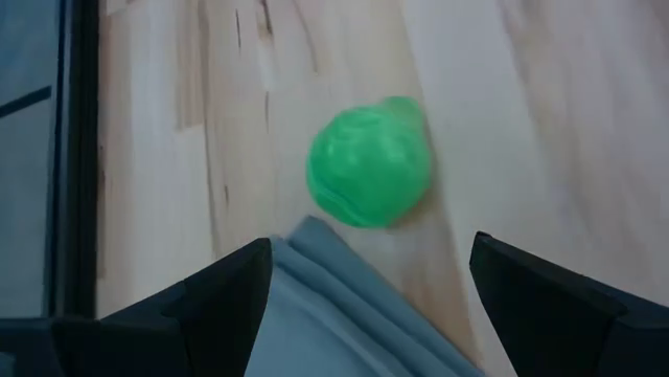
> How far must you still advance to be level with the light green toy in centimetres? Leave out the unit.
2.5
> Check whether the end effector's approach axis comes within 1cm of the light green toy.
no
